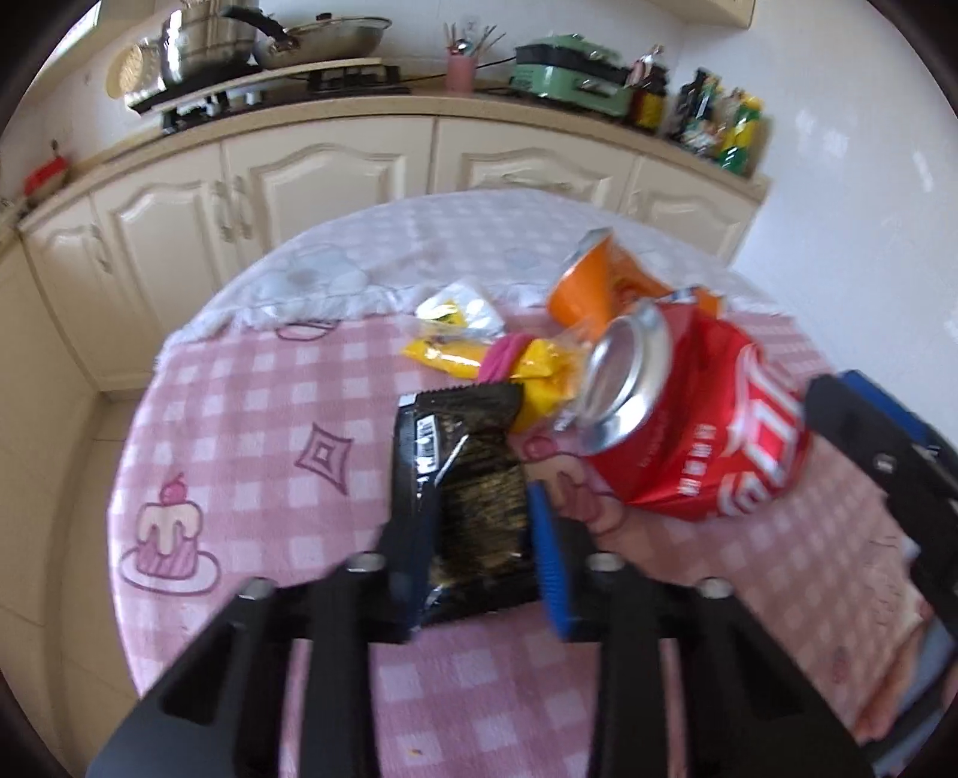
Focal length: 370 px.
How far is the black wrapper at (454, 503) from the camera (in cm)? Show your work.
Actual size ≈ 4.5 cm
Opposite edges: (392, 509), (526, 498)
Size in pixels = √((526 - 392)² + (509 - 498)²) = 134 px
Depth = focal length · actual size / size in pixels = 370 · 4.5 / 134 = 12.4 cm
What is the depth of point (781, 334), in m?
0.269
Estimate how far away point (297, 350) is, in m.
0.169
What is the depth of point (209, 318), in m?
0.174
